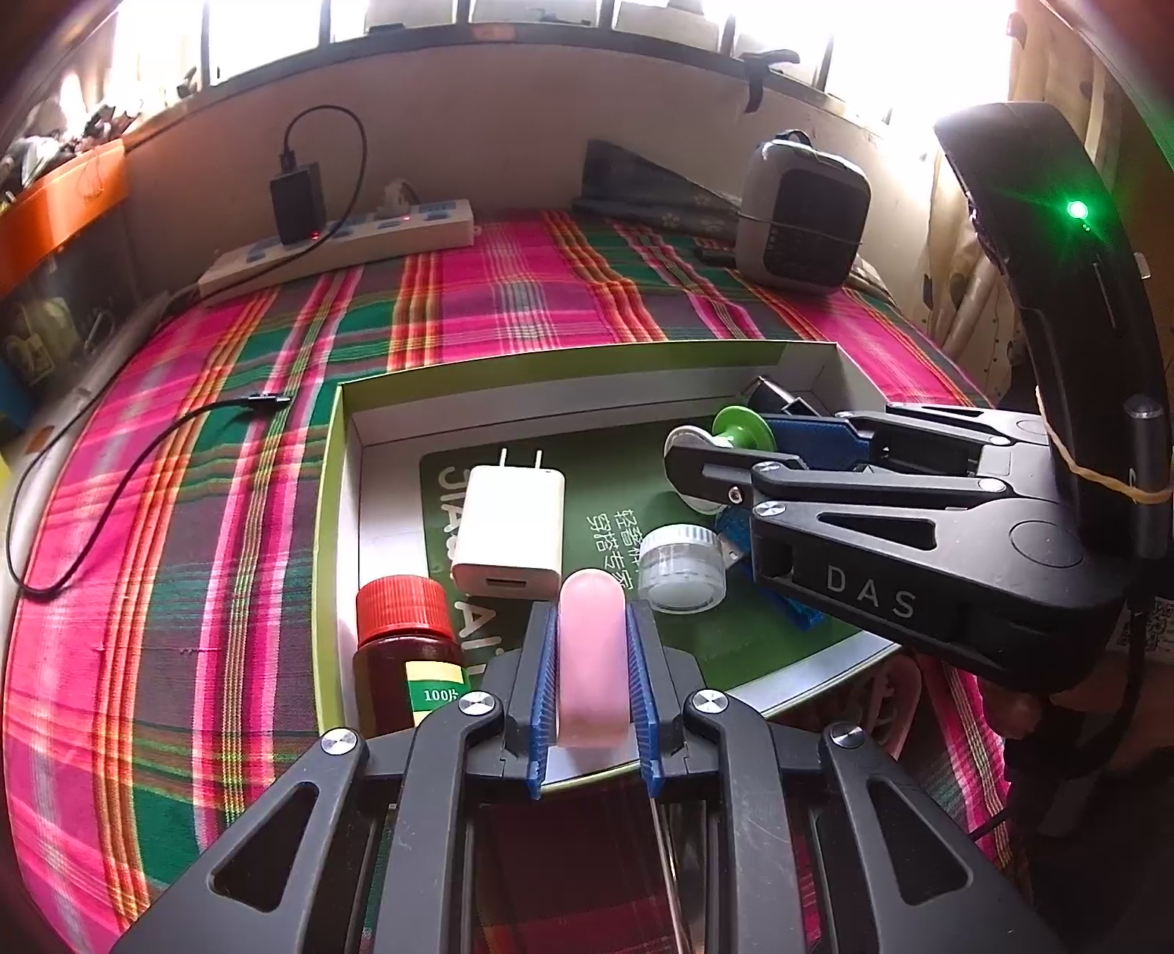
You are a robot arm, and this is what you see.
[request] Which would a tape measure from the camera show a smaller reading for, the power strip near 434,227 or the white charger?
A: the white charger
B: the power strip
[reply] A
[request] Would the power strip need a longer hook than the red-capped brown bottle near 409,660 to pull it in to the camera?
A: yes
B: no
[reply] A
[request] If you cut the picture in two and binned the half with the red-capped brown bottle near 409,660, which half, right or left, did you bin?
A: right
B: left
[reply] B
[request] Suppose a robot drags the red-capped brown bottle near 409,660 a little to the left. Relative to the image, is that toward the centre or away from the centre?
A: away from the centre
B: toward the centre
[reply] A
